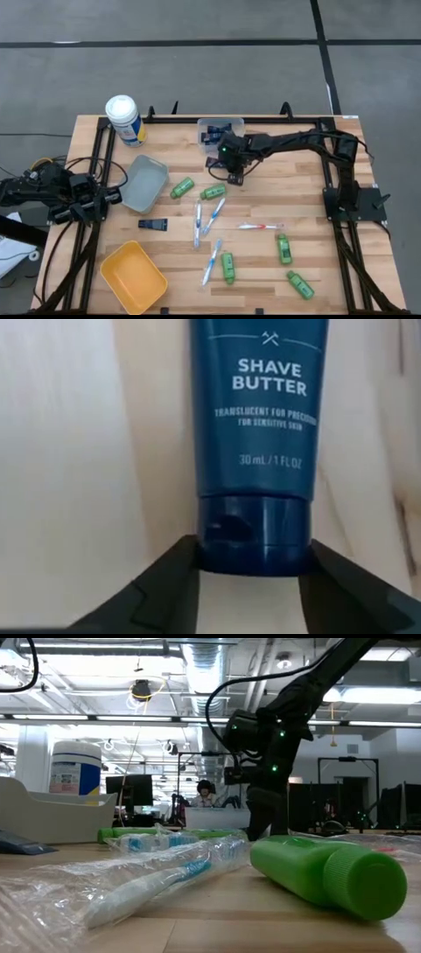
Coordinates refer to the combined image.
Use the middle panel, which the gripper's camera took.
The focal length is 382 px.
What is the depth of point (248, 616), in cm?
11.4
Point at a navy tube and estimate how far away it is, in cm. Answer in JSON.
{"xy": [251, 404], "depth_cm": 9.3}
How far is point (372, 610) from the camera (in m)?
0.065
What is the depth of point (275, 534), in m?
0.090
